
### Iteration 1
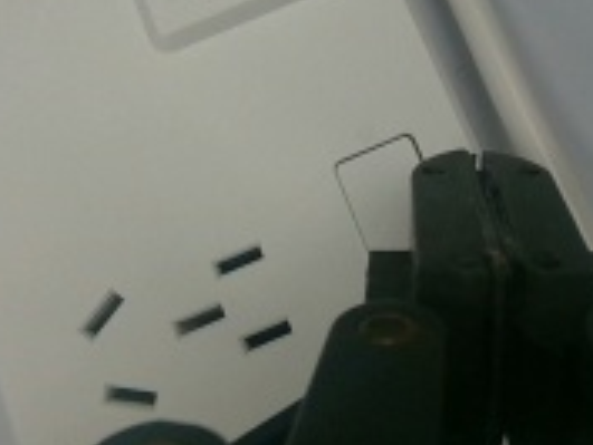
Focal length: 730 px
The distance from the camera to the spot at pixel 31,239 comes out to 128 millimeters.
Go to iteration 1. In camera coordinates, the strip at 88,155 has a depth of 127 millimeters.

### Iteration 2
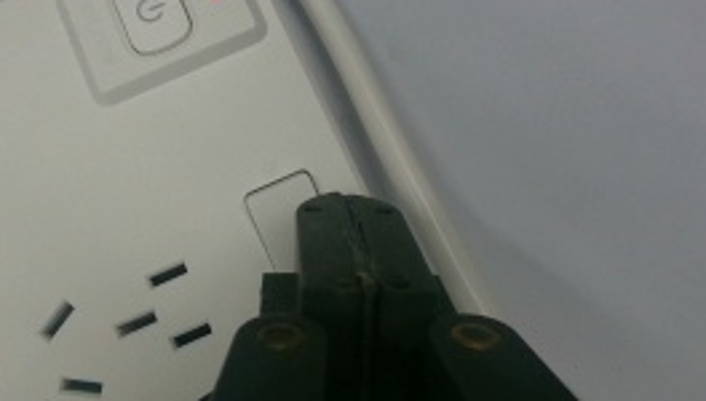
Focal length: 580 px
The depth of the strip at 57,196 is 111 millimeters.
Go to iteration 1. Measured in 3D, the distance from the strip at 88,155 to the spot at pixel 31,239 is 16 millimeters.
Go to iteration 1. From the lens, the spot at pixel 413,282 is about 77 millimeters away.
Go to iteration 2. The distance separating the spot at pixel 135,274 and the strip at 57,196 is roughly 23 millimeters.
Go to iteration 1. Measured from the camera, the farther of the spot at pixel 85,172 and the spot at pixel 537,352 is the spot at pixel 85,172.
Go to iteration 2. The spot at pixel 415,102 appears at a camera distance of 145 millimeters.
